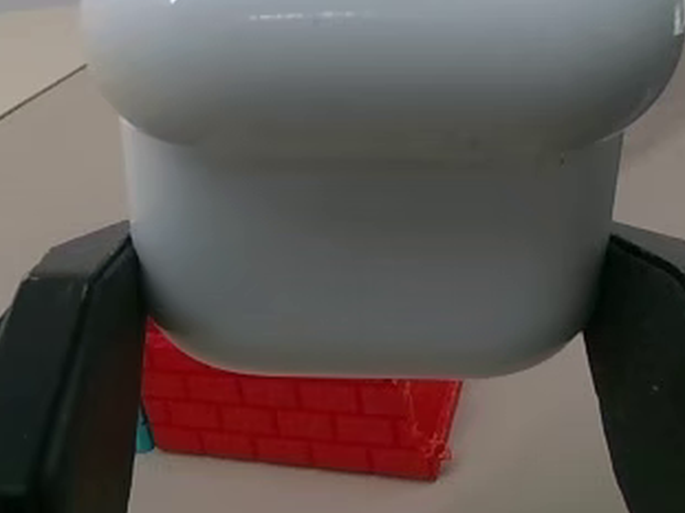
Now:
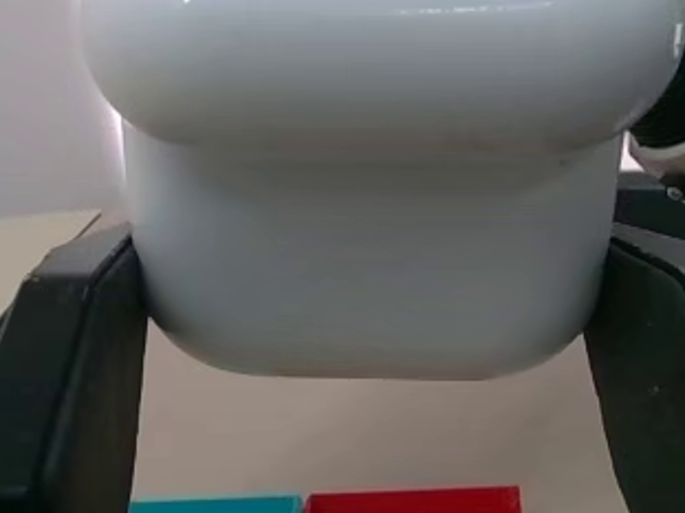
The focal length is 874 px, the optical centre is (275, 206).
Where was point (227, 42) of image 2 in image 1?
moved
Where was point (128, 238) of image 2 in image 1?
on the gripper
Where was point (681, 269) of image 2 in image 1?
on the gripper
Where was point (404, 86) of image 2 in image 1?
moved
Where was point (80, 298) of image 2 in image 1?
on the gripper
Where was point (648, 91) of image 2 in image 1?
on the gripper
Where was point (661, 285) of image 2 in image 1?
on the gripper
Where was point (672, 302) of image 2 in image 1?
on the gripper
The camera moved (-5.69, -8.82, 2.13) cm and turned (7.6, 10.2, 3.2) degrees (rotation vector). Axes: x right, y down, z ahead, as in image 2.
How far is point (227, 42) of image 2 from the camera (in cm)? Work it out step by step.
Same point in image 1: it moved, so can't triangulate
Depth by eye: about 7.0 cm
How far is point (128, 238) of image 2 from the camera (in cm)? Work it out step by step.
Same point in image 1: it moves with the camera, so can't triangulate
Depth by eye: about 9.5 cm
